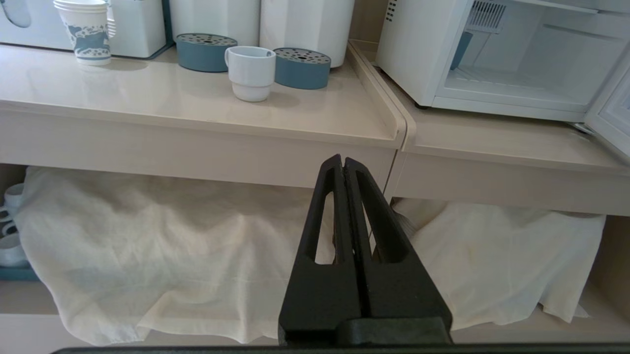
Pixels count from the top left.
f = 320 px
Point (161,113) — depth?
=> 45.2 centimetres
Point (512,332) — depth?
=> 83.5 centimetres
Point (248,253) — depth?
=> 71.4 centimetres
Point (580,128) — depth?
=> 65.2 centimetres
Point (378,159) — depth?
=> 50.6 centimetres
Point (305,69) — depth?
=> 60.8 centimetres
